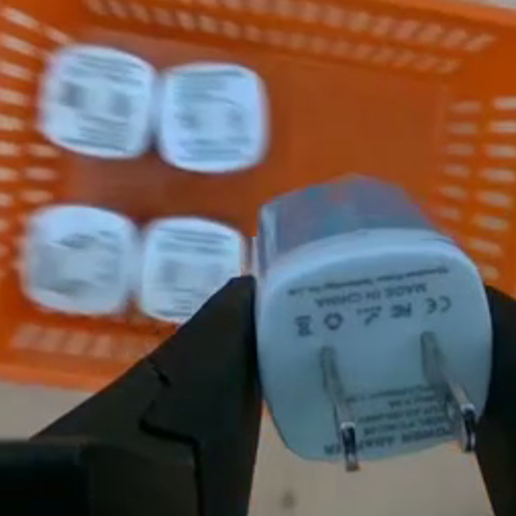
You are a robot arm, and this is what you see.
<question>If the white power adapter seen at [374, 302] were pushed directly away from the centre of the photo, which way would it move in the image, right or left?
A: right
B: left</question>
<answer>A: right</answer>
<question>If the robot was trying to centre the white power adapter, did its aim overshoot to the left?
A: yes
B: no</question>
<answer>A: yes</answer>
